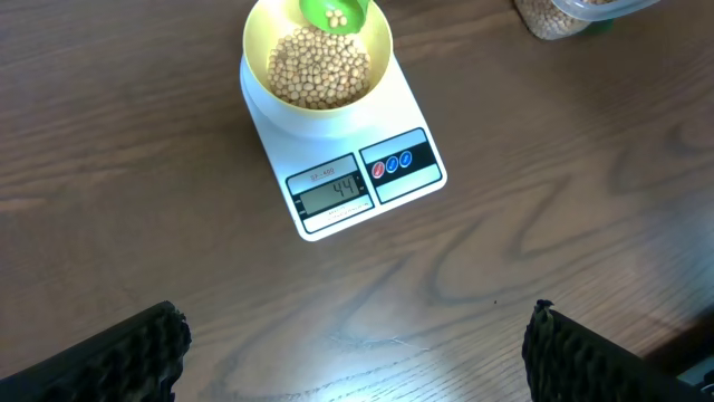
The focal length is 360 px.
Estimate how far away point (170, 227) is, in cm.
32.7
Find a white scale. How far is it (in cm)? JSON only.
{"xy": [355, 161], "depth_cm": 33.6}
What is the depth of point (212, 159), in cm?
34.3
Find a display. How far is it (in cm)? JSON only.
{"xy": [340, 190], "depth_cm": 33.3}
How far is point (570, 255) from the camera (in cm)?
36.5
